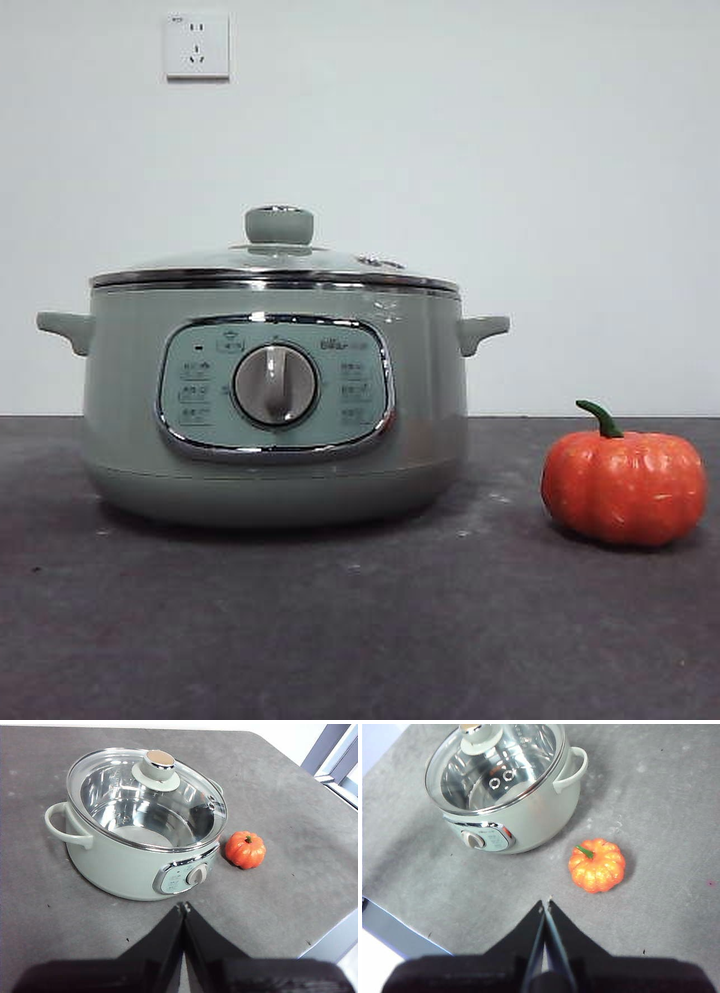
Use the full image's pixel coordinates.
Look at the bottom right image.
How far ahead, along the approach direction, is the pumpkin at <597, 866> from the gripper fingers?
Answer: 218 mm more.
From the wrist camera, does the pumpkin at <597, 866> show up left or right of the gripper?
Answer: Pretty sure it's right.
